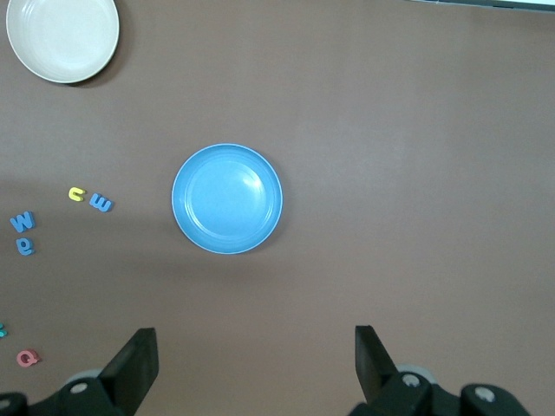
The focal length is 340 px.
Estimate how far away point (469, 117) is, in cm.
60.5
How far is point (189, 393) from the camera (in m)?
0.650
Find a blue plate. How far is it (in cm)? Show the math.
Location: (227, 198)
Edges: (188, 159), (266, 237)
Apparent size = √((266 - 188)² + (237 - 159)²) = 110 px
Physical size ≈ 19.7 cm
Depth = focal length × physical size / apparent size = 340 × 19.7 / 110 = 60.9 cm
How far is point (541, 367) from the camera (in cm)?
63.2
